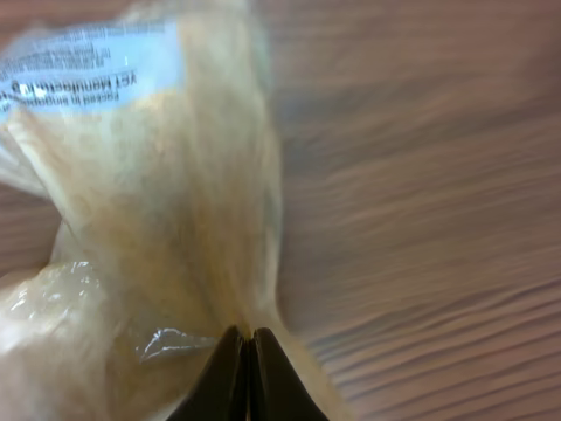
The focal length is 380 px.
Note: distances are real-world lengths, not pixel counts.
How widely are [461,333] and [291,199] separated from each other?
0.113 meters

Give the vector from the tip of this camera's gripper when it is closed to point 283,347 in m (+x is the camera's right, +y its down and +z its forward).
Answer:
(0.010, 0.031, 0.087)

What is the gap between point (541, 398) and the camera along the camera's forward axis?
0.706ft

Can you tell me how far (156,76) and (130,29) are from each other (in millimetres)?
21

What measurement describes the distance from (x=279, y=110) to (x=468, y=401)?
0.179m

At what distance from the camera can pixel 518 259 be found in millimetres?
202

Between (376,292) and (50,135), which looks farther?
(376,292)

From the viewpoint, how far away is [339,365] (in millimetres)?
190

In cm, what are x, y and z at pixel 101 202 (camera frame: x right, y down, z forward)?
(-7.6, -0.3, 15.5)

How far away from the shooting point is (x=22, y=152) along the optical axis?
0.478ft

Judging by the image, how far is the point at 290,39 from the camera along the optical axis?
16.6cm

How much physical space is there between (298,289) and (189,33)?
4.86 inches

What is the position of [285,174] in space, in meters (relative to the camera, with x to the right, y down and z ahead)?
(0.002, -0.016, 0.173)

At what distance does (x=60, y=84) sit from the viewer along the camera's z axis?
0.481 feet

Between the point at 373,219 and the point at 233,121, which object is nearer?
the point at 233,121

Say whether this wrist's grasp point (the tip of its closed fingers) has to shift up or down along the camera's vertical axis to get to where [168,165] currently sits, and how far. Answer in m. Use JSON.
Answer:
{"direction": "up", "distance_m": 0.054}

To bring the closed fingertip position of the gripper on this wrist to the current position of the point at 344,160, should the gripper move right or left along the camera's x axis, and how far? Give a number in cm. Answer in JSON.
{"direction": "right", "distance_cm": 3.7}

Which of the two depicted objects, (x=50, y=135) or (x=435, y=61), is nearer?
(x=50, y=135)

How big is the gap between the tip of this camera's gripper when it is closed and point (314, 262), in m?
0.090

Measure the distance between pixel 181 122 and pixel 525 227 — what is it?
17.6 cm

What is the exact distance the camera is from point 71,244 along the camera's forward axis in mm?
158

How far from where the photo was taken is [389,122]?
179 mm

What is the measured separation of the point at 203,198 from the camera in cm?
16.5

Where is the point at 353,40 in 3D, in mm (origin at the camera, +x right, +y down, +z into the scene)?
(32, -76, 172)

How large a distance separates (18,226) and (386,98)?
173 mm
